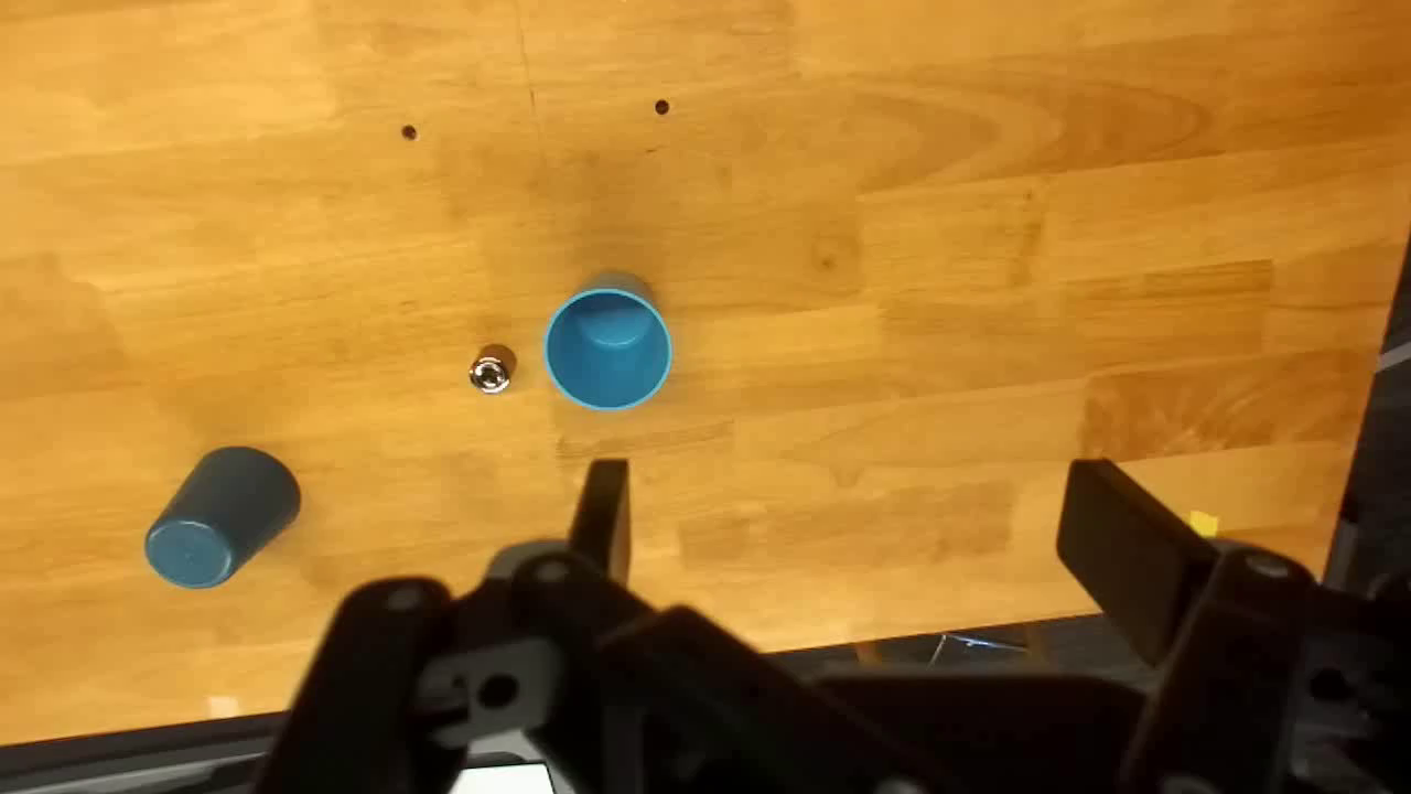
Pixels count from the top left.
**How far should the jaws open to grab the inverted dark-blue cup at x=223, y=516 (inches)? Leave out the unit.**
2.7

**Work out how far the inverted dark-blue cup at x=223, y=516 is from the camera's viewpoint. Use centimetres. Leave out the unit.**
53.1

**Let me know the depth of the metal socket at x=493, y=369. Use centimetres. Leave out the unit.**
55.0

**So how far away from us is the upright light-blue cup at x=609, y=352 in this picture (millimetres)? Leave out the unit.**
554

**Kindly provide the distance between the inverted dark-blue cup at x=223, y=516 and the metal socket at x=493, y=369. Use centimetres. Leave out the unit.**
19.8

